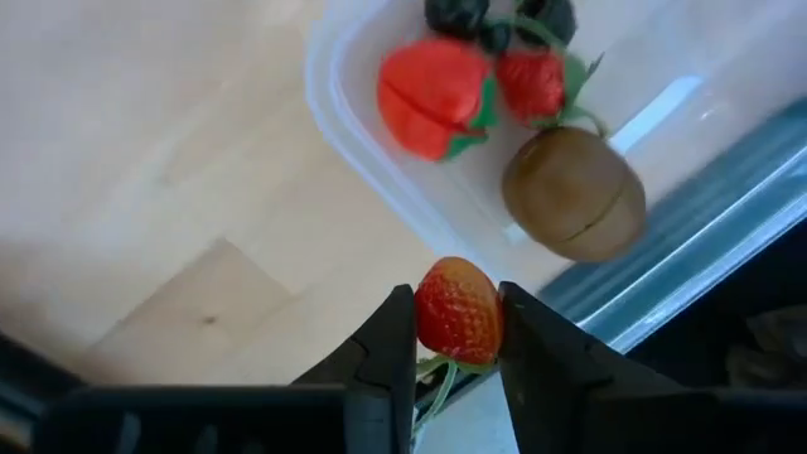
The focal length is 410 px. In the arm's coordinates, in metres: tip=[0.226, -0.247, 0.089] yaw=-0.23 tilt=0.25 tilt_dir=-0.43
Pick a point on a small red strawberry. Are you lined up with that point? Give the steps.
Small red strawberry: at (457, 309)
Where the gripper would land: (378, 194)
Error right in the picture ≈ -0.004 m
Error up in the picture ≈ 0.009 m, ignoring height (the point only appears below the landing spot because of the viewpoint)
Picture right, in the arm's axes = (cos(yaw), sin(yaw)) = (cos(-0.23), sin(-0.23)) = (0.974, -0.228)
Picture up, in the arm's axes = (-sin(yaw), cos(yaw)) = (0.228, 0.974)
Move = error right × picture right + error up × picture up = -0.004 × (0.974, -0.228) + 0.009 × (0.228, 0.974) = (-0.002, 0.010) m
New position = tip + move = (0.226, -0.247) + (-0.002, 0.010) = (0.224, -0.237) m
Length of the move = √((-0.002)² + 0.010²) = 0.010 m
Lined up (within 0.02 m)? 0.010 < 0.02, so yes
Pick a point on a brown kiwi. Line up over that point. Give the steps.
Brown kiwi: at (574, 191)
Where the gripper would land: (378, 194)
Error right in the picture ≈ 0.072 m
Error up in the picture ≈ 0.011 m
Picture right, in the arm's axes = (cos(yaw), sin(yaw)) = (cos(-0.23), sin(-0.23)) = (0.974, -0.228)
Picture up, in the arm's axes = (-sin(yaw), cos(yaw)) = (0.228, 0.974)
Move = error right × picture right + error up × picture up = 0.072 × (0.974, -0.228) + 0.011 × (0.228, 0.974) = (0.073, -0.006) m
New position = tip + move = (0.226, -0.247) + (0.073, -0.006) = (0.299, -0.253) m
Length of the move = √(0.073² + (-0.006)²) = 0.073 m
Already lined up (within 0.02 m)? 0.073 ≥ 0.02, so no
